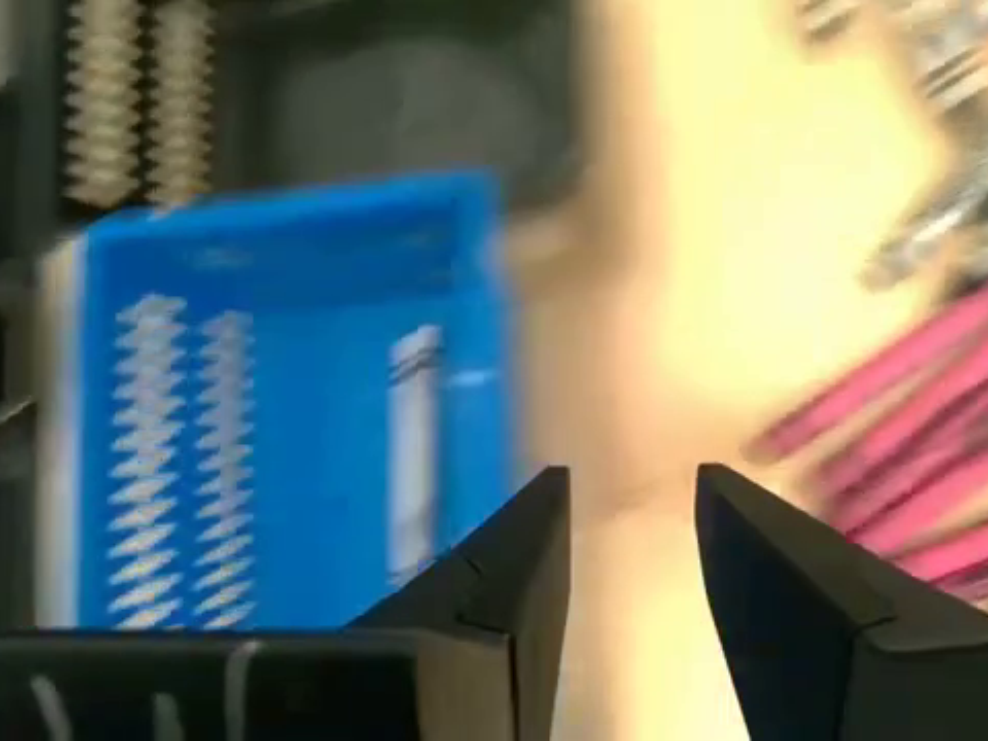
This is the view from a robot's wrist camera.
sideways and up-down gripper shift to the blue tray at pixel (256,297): 11 cm to the left / 1 cm up
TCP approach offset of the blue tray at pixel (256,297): 10 cm
